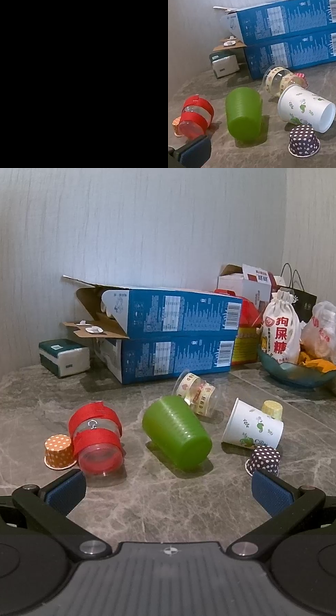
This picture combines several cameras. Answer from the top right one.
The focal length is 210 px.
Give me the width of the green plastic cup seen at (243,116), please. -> 2.5 inches
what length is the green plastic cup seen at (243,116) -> Best guess, 4.0 inches.
